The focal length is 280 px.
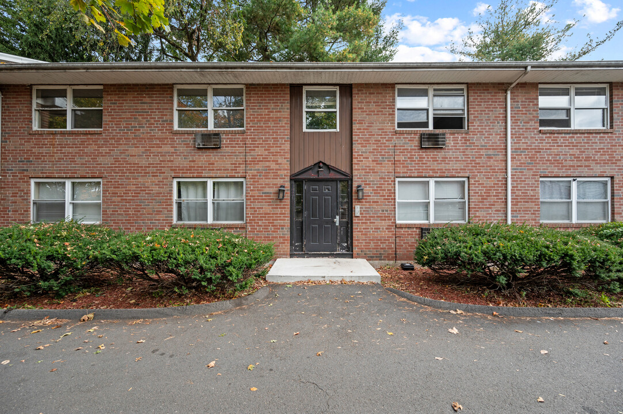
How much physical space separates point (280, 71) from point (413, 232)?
5639 millimetres

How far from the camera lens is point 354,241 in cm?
784

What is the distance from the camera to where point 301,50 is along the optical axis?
40.8ft

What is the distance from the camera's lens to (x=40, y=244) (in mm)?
4566

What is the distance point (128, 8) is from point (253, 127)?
15.9ft

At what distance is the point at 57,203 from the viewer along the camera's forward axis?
7.96 m

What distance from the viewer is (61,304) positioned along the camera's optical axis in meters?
4.59

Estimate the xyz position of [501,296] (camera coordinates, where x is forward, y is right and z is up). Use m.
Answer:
(4.71, 3.20, -1.52)

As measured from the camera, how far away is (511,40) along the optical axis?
15.7 meters

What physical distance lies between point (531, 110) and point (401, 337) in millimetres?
7928

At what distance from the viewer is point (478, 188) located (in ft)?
25.8

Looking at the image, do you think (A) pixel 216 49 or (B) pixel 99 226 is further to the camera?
(A) pixel 216 49

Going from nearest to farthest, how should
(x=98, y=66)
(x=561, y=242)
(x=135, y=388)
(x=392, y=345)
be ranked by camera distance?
1. (x=135, y=388)
2. (x=392, y=345)
3. (x=561, y=242)
4. (x=98, y=66)

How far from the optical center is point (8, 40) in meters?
13.1

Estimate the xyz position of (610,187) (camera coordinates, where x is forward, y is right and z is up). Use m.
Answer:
(7.86, 8.41, 0.54)

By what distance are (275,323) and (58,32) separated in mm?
16538

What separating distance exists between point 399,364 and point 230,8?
13548 mm

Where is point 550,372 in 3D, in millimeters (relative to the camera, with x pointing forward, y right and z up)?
(2879, 2463, -1714)

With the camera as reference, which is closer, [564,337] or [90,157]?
[564,337]

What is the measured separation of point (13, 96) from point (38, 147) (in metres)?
1.60

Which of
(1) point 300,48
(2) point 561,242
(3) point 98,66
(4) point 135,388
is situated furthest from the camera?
(1) point 300,48

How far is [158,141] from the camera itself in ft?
26.0

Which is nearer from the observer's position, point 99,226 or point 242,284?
point 242,284
